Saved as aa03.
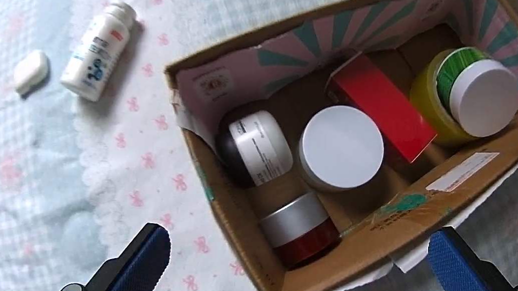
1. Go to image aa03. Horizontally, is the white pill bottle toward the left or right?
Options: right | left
left
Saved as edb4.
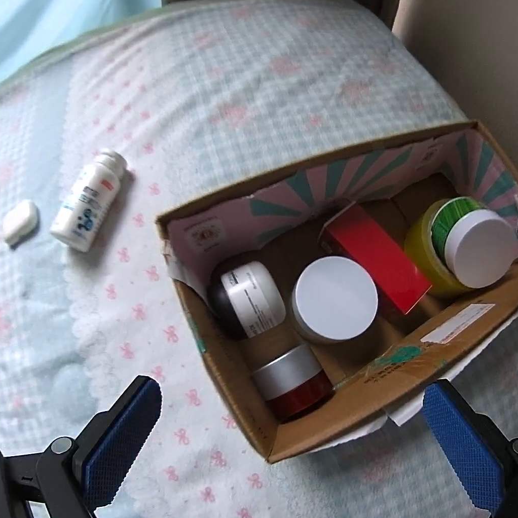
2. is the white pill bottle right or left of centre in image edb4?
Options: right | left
left
